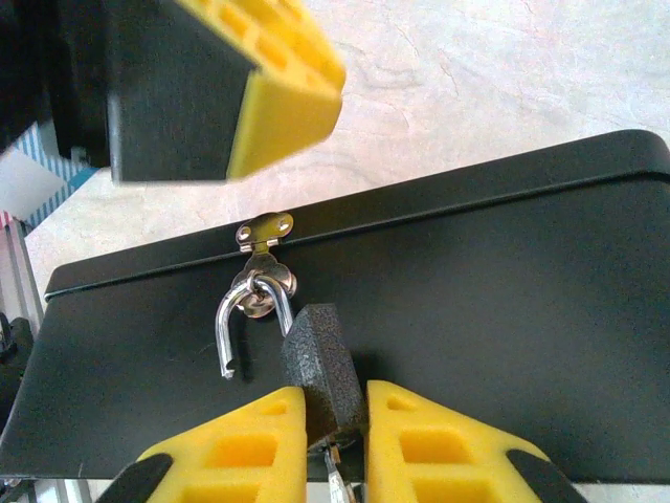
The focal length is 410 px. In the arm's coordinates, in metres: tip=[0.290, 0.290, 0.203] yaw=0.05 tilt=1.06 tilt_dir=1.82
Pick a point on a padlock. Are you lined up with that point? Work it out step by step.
Padlock: pixel (319, 362)
Going straight down, the gripper lands at: (336, 408)
Gap right in the image ≈ 0.002 m
Gap up in the image ≈ 0.007 m
Image right, in the arm's axes = (cos(yaw), sin(yaw)) = (cos(0.05), sin(0.05)) = (0.999, 0.050)
Image up, in the arm's axes = (-sin(yaw), cos(yaw)) = (-0.050, 0.999)
Move = gap right × image right + gap up × image up = 0.002 × (0.999, 0.050) + 0.007 × (-0.050, 0.999) = (0.002, 0.007) m
New position = tip + move = (0.290, 0.290) + (0.002, 0.007) = (0.292, 0.297) m
Distance to move = √(0.002² + 0.007²) = 0.007 m
Lined up (within 0.02 m)? 0.007 < 0.02, so yes
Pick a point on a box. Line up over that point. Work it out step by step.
Box: pixel (503, 314)
Going straight down, the gripper lands at: (336, 408)
Gap right in the image ≈ 0.040 m
Gap up in the image ≈ 0.020 m
Image right, in the arm's axes = (cos(yaw), sin(yaw)) = (cos(0.05), sin(0.05)) = (0.999, 0.050)
Image up, in the arm's axes = (-sin(yaw), cos(yaw)) = (-0.050, 0.999)
Move = gap right × image right + gap up × image up = 0.040 × (0.999, 0.050) + 0.020 × (-0.050, 0.999) = (0.039, 0.022) m
New position = tip + move = (0.290, 0.290) + (0.039, 0.022) = (0.329, 0.312) m
Distance to move = √(0.039² + 0.022²) = 0.045 m
Lined up before moving (within 0.02 m)? 0.045 ≥ 0.02, so no
